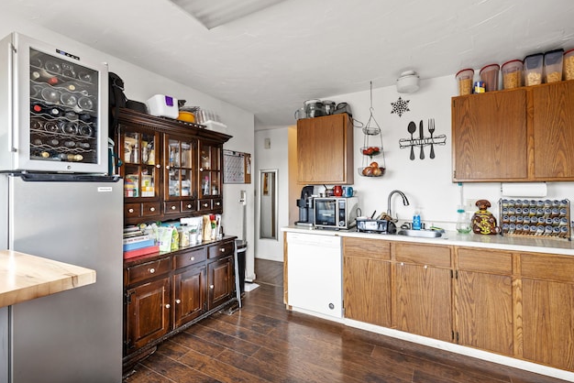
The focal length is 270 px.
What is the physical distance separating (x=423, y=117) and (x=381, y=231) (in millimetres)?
1381

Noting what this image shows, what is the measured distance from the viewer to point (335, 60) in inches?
101

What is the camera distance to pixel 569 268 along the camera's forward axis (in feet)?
6.34

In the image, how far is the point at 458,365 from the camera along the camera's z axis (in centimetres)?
215

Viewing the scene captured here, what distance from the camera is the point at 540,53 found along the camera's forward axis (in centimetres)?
238

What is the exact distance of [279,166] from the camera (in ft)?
17.1

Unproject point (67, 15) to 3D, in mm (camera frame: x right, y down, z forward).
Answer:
(-1543, -1240, 1914)

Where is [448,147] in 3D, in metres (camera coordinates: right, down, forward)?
(1.73, -0.46, 2.89)

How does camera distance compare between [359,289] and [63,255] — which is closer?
[63,255]

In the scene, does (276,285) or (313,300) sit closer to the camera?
(313,300)

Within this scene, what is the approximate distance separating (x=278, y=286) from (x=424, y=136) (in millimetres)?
2747

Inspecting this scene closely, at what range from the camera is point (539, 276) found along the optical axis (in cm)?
202

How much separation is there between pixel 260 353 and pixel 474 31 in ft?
10.2

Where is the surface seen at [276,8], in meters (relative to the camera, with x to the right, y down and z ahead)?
(-0.07, -1.24, 1.83)

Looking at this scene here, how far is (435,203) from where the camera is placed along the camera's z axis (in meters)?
2.95

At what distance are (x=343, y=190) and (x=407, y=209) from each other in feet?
2.47

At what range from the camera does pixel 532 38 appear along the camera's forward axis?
2167 millimetres

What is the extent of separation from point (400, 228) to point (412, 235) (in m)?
0.29

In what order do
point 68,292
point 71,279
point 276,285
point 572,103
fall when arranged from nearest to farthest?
point 71,279 → point 68,292 → point 572,103 → point 276,285

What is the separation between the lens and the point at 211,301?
286cm

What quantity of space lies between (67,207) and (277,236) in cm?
389

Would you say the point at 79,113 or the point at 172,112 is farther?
the point at 172,112

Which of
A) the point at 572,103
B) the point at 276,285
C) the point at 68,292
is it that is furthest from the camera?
the point at 276,285
